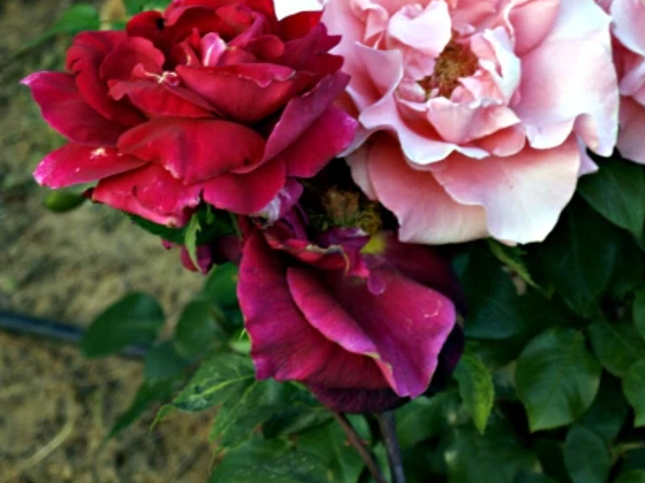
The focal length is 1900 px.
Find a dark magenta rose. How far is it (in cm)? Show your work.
Pixel: (196, 107)
Edge pixels: (54, 126), (345, 84)
Span in pixels = sqrt((345 - 54)^2 + (126 - 84)^2) = 294 px
Real span: about 8.5 cm
Distance from the camera = focal length * real span / span in pixels = 1900 * 8.5 / 294 = 54.9 cm
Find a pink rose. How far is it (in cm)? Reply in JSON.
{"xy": [464, 70], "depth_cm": 61.0}
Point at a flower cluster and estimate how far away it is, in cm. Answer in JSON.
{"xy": [451, 96], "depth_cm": 59.7}
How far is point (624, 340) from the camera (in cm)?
72.9
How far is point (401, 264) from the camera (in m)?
0.606
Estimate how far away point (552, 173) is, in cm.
60.5
